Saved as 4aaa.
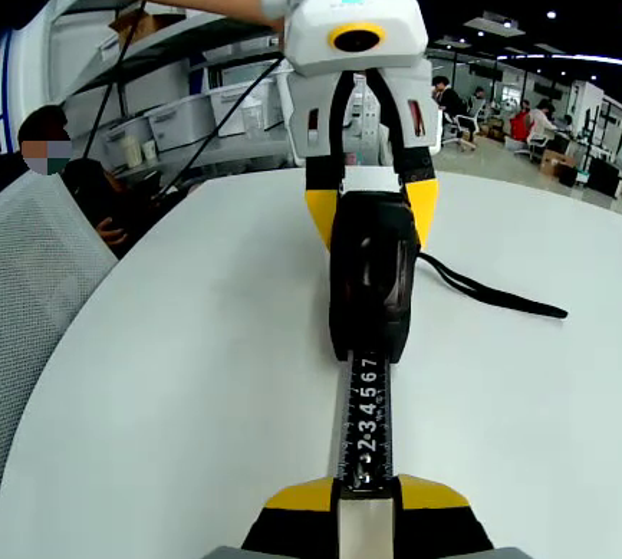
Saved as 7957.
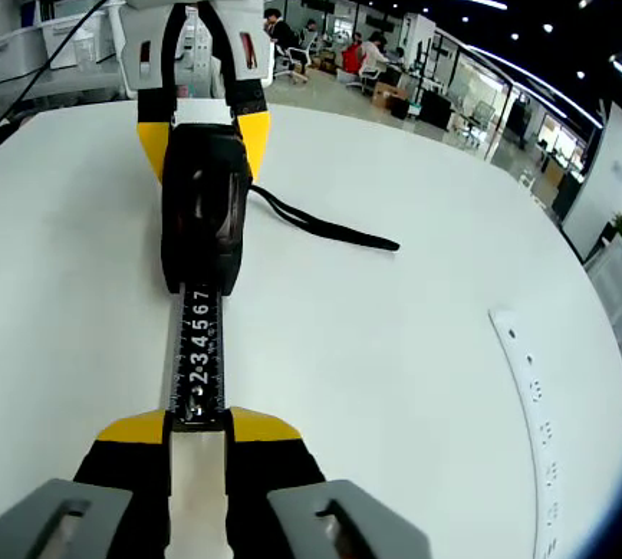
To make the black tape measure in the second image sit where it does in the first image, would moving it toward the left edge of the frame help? no
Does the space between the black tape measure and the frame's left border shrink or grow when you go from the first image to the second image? shrink
